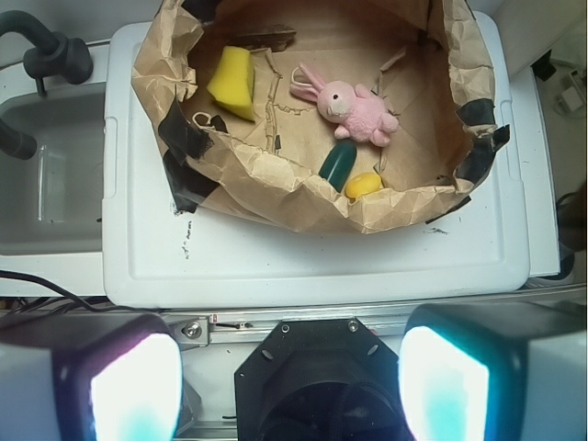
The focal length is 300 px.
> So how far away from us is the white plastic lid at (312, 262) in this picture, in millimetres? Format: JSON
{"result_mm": 310}
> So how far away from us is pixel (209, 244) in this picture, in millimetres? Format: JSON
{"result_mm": 313}
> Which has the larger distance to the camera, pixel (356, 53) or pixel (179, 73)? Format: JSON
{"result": "pixel (356, 53)"}
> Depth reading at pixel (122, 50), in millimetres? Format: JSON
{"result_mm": 334}
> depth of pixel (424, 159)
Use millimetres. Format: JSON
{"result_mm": 289}
